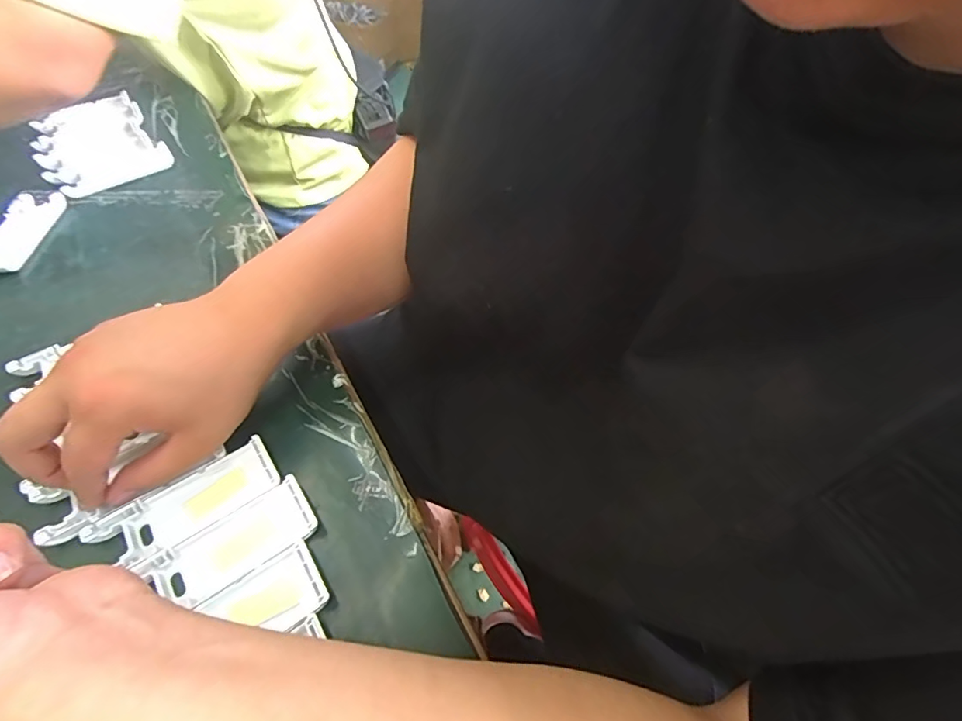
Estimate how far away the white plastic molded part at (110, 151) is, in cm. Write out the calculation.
Edges: (45, 180), (162, 141)
Physical size ≈ 13.9 cm
Size in pixels = √((162 - 45)² + (180 - 141)²) = 123 px
Focal length ≈ 480 px
Depth = focal length × physical size / size in pixels = 480 × 13.9 / 123 = 54.2 cm
